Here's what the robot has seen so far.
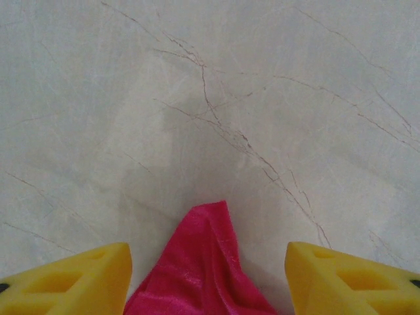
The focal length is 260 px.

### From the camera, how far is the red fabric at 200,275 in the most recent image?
0.116 m

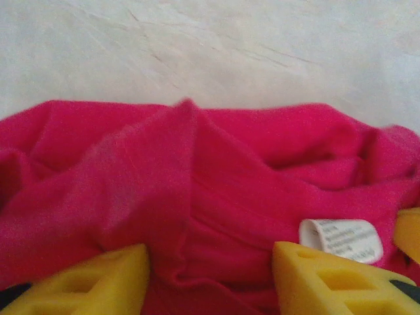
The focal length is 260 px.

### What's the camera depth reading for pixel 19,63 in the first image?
0.106 m

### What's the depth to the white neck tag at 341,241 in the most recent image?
0.092 m

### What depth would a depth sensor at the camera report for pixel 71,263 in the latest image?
0.075 m

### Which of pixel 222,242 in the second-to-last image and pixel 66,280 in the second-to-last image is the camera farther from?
pixel 222,242 in the second-to-last image

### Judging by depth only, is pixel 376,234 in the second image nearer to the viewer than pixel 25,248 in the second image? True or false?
false

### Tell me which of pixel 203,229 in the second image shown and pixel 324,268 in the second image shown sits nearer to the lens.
pixel 324,268 in the second image shown

